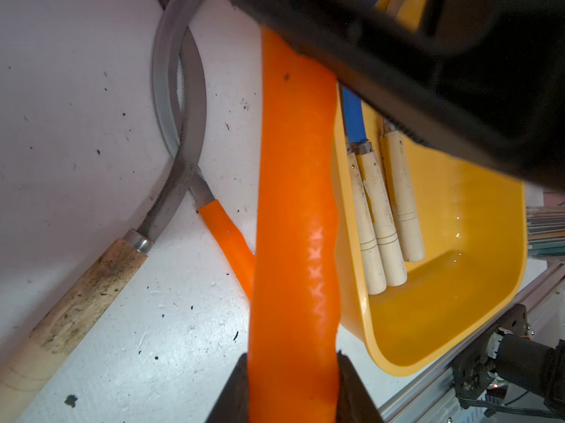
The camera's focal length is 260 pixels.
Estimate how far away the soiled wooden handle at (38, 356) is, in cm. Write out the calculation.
Physical size ~ 2.1 cm
Edge pixels: (24, 344), (55, 371)
Apparent size = sqrt((55 - 24)**2 + (371 - 344)**2) = 41 px
Distance from the camera = focal length * physical size / apparent size = 260 * 2.1 / 41 = 13.3 cm
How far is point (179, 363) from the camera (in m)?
0.187
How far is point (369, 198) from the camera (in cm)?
23.8
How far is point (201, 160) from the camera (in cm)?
18.9
